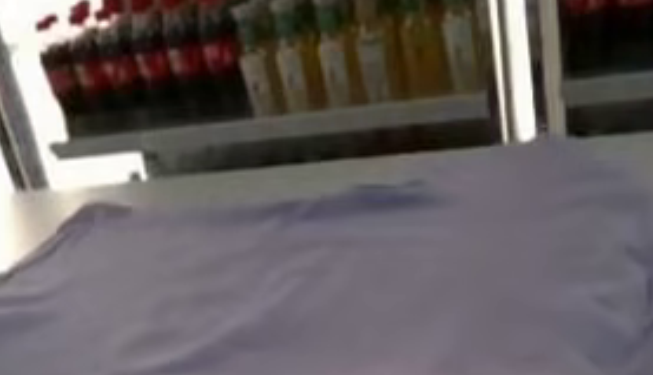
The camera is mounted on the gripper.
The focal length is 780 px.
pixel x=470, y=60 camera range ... 1247 millimetres
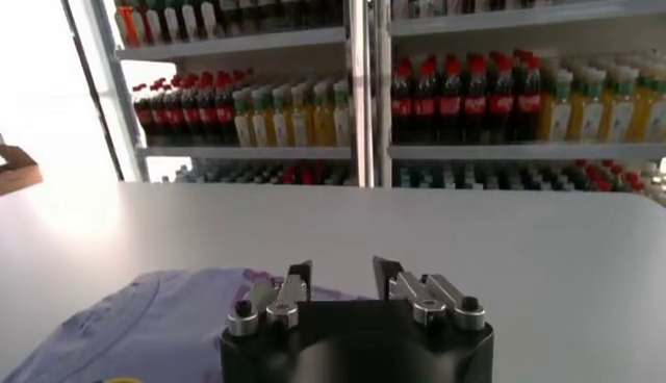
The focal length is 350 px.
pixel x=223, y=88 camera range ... 1197 millimetres
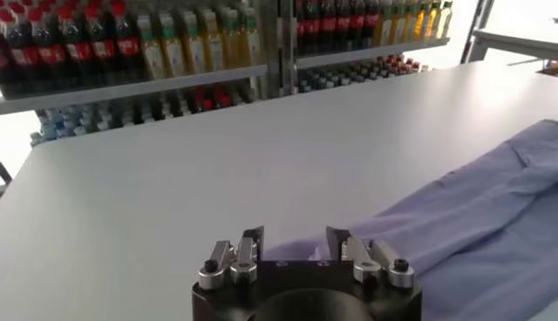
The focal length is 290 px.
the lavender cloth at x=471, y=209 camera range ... 333 millimetres
